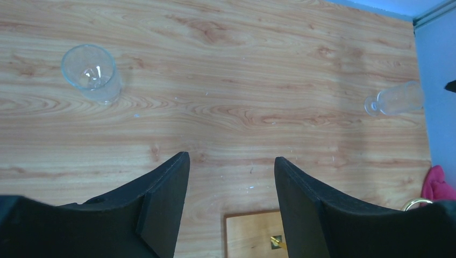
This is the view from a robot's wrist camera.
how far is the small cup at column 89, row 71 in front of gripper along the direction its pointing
9.3 inches

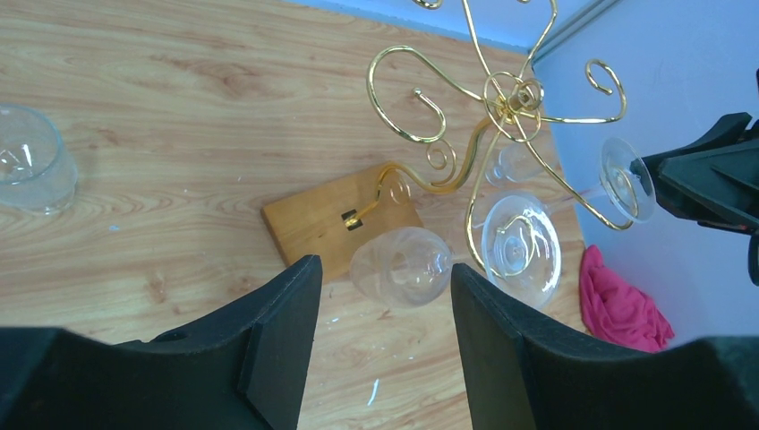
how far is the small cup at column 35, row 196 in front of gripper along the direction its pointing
5.5 inches

